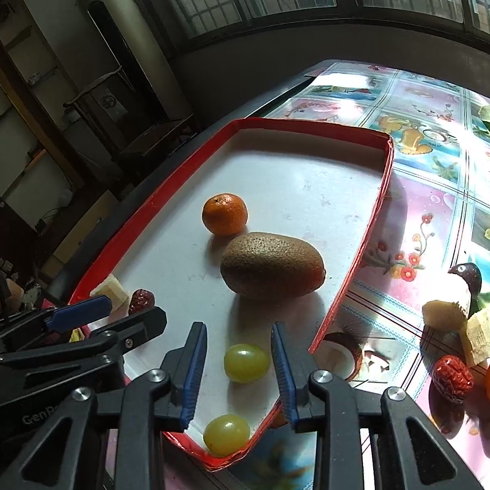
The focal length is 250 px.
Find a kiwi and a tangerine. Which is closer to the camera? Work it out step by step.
Kiwi: pixel (263, 266), depth ≈ 13.3 cm
Tangerine: pixel (225, 215), depth ≈ 18.6 cm
Depths: 13.3 < 18.6
Closer to the camera: kiwi
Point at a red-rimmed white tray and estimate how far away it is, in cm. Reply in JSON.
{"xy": [313, 182], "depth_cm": 21.1}
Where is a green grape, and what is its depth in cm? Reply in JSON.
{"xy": [227, 433], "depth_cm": 10.8}
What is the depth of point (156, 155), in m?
1.154
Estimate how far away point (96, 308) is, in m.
0.155
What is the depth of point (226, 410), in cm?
13.2
